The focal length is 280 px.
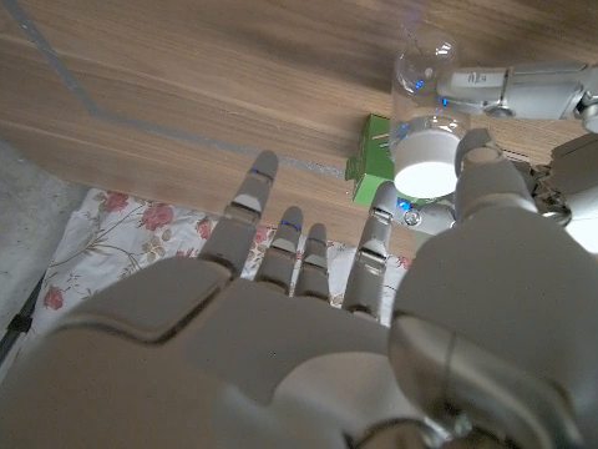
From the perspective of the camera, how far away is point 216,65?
0.302 meters

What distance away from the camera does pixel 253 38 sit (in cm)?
26.6

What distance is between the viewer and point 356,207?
19.07 inches

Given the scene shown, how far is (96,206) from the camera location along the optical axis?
0.638 metres

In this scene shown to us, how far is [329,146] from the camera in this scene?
0.364m

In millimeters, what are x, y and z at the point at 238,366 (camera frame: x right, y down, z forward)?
(-11, 26, 57)

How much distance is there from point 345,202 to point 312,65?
0.242 metres

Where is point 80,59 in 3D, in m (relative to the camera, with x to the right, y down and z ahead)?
(-0.228, -0.162, 0.342)

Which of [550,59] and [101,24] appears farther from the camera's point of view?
[101,24]

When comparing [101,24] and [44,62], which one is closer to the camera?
[101,24]

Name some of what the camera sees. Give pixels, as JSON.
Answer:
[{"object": "white cap", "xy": [426, 164]}]

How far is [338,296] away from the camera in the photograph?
611 mm

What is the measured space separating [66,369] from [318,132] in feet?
1.074

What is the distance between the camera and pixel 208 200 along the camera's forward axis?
584 mm

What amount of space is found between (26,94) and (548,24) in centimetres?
57.8

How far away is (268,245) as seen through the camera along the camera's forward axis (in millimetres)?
641

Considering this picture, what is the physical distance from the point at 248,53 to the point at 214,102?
87 mm

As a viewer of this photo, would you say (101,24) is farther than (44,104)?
No
